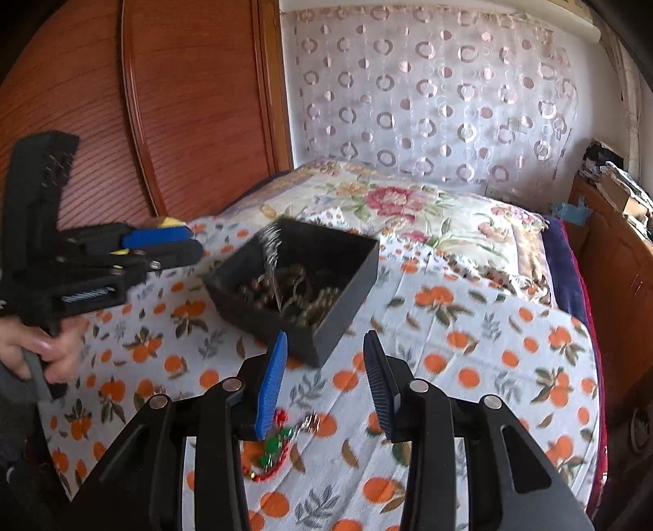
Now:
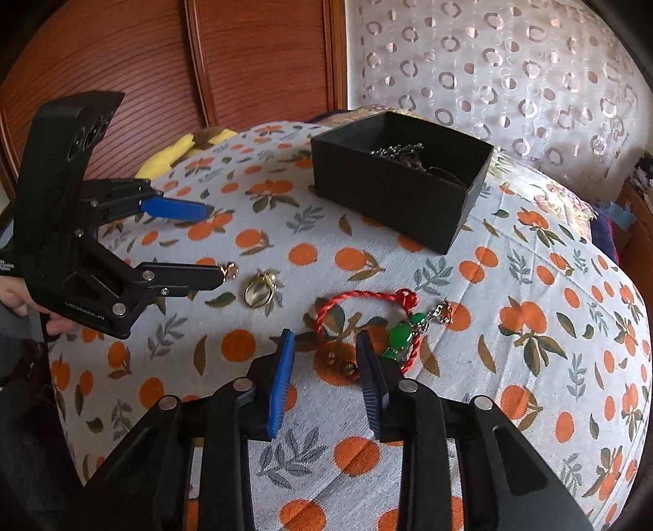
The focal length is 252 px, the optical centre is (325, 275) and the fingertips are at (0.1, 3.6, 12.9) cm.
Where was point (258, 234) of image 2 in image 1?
[179, 360]
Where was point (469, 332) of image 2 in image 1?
[335, 437]
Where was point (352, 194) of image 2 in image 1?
[242, 322]
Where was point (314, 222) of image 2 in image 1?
[217, 347]
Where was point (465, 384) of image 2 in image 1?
[327, 478]
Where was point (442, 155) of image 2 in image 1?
[331, 254]
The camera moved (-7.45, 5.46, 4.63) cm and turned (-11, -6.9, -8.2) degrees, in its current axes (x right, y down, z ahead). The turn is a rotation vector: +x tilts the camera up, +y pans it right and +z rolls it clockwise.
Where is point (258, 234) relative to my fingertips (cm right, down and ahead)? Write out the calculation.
Match in image 1: (179, 360)
Lens distortion: too large to triangulate
Depth by eye ≈ 19.4 cm
Right of the camera = (x - centre x) · depth / focal length = (258 - 325) · 19.4 / 252 = -5.2 cm
Down from the camera = (y - centre y) · depth / focal length = (234 - 275) · 19.4 / 252 = -3.2 cm
From the fingertips = (right, down, depth) - fingertips = (-5.2, -3.2, 19.4) - (0.1, 3.6, 12.9) = (-5.3, -6.8, 6.5) cm
Is that point where the fingertips would close? no
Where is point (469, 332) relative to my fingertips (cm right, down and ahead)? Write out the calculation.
Match in image 1: (335, 437)
Lens distortion: too large to triangulate
Depth by eye ≈ 13.1 cm
Right of the camera ≈ 8.7 cm
Down from the camera ≈ 3.4 cm
From the fingertips = (right, down, depth) - fingertips = (8.7, 3.4, 13.1) - (0.1, 3.6, 12.9) = (8.6, -0.2, 0.2) cm
Is that point where the fingertips would close? no
